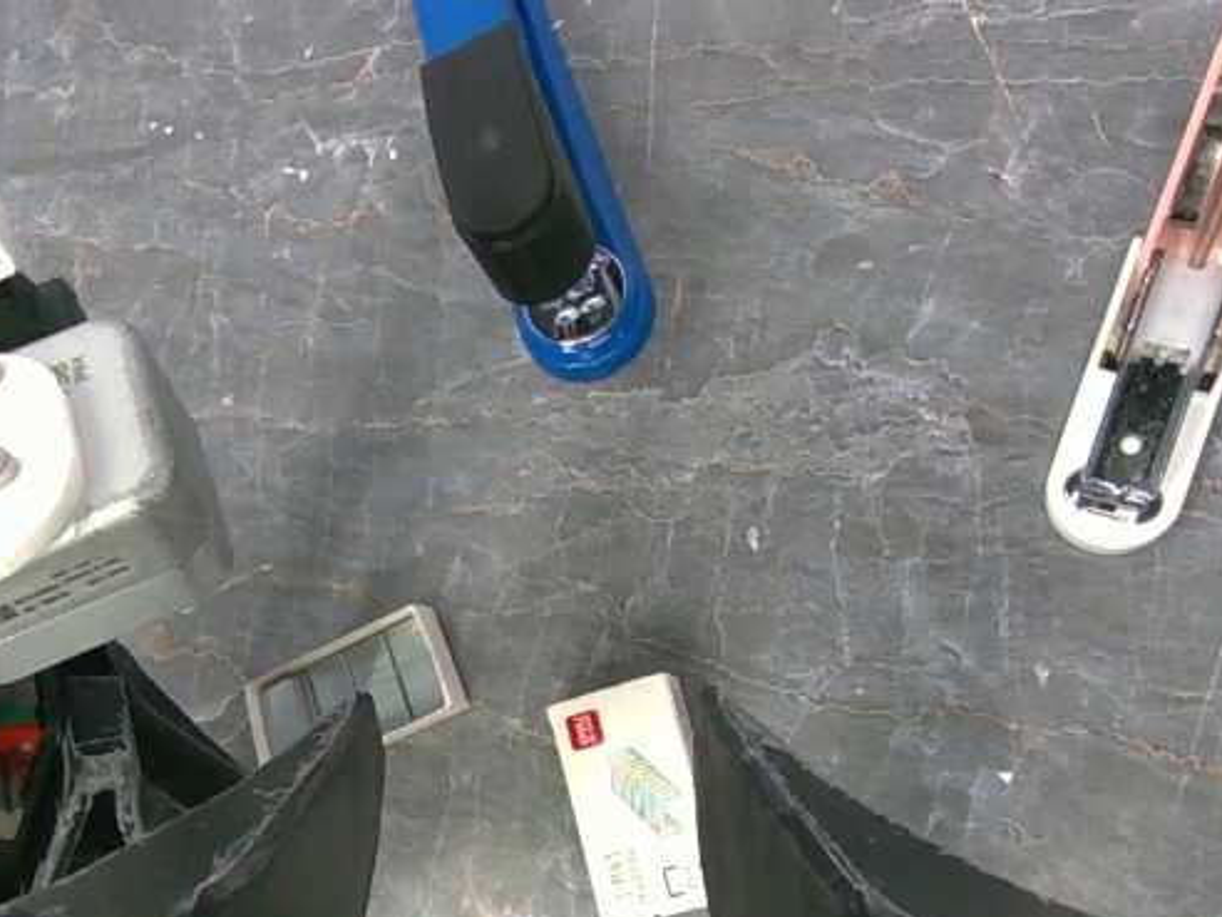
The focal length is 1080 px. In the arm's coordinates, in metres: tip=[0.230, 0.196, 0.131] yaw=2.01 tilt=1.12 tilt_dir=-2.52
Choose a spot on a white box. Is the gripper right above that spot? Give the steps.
White box: pixel (619, 726)
Spot straight below the gripper: (711, 763)
Offset right in the picture ≈ -0.018 m
Offset up in the picture ≈ 0.009 m
Picture right, in the arm's axes = (cos(yaw), sin(yaw)) = (cos(2.01), sin(2.01)) = (-0.425, 0.905)
Picture up, in the arm's axes = (-sin(yaw), cos(yaw)) = (-0.905, -0.425)
Move = offset right × picture right + offset up × picture up = -0.018 × (-0.425, 0.905) + 0.009 × (-0.905, -0.425) = (0.000, -0.020) m
Goal = tip + move = (0.230, 0.196) + (0.000, -0.020) = (0.230, 0.176) m
Length of the move = √(0.000² + (-0.020)²) = 0.02000 m
Lined up (within 0.02 m)? 0.02000 ≥ 0.02, so no
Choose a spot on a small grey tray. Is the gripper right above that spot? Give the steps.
Small grey tray: pixel (393, 664)
Spot straight below the gripper: (711, 763)
Offset right in the picture ≈ -0.085 m
Offset up in the picture ≈ 0.028 m
Picture right, in the arm's axes = (cos(yaw), sin(yaw)) = (cos(2.01), sin(2.01)) = (-0.425, 0.905)
Picture up, in the arm's axes = (-sin(yaw), cos(yaw)) = (-0.905, -0.425)
Move = offset right × picture right + offset up × picture up = -0.085 × (-0.425, 0.905) + 0.028 × (-0.905, -0.425) = (0.011, -0.089) m
Goal = tip + move = (0.230, 0.196) + (0.011, -0.089) = (0.241, 0.107) m
Length of the move = √(0.011² + (-0.089)²) = 0.090 m
Lined up (within 0.02 m)? 0.090 ≥ 0.02, so no
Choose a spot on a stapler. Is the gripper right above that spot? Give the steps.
Stapler: pixel (1190, 291)
Spot straight below the gripper: (711, 763)
Offset right in the picture ≈ 0.109 m
Offset up in the picture ≈ 0.095 m
Picture right, in the arm's axes = (cos(yaw), sin(yaw)) = (cos(2.01), sin(2.01)) = (-0.425, 0.905)
Picture up, in the arm's axes = (-sin(yaw), cos(yaw)) = (-0.905, -0.425)
Move = offset right × picture right + offset up × picture up = 0.109 × (-0.425, 0.905) + 0.095 × (-0.905, -0.425) = (-0.132, 0.058) m
Goal = tip + move = (0.230, 0.196) + (-0.132, 0.058) = (0.098, 0.254) m
Length of the move = √((-0.132)² + 0.058²) = 0.144 m
Lined up (within 0.02 m)? 0.144 ≥ 0.02, so no
